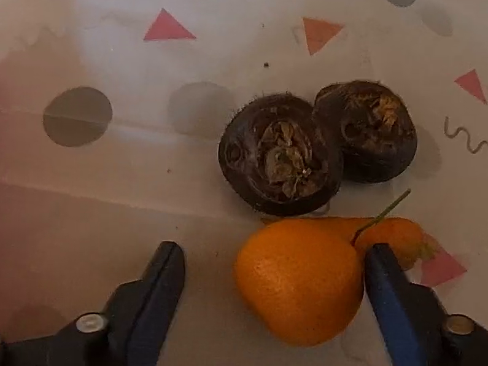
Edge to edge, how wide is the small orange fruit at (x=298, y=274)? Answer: Somewhere near 34 mm.
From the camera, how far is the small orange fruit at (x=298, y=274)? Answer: The small orange fruit at (x=298, y=274) sits about 99 mm away.
